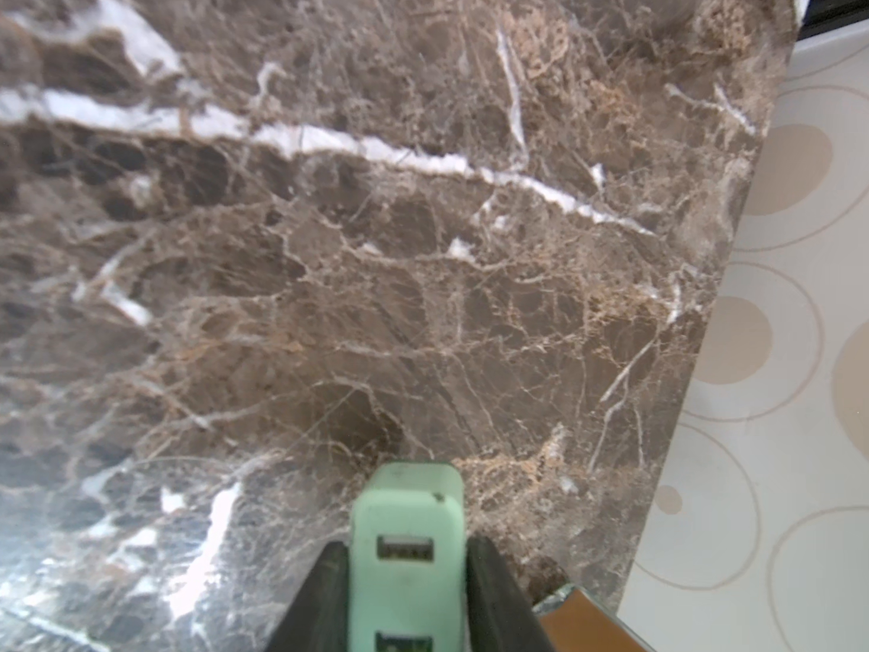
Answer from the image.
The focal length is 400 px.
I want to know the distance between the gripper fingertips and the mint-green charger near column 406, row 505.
approx 0.7in
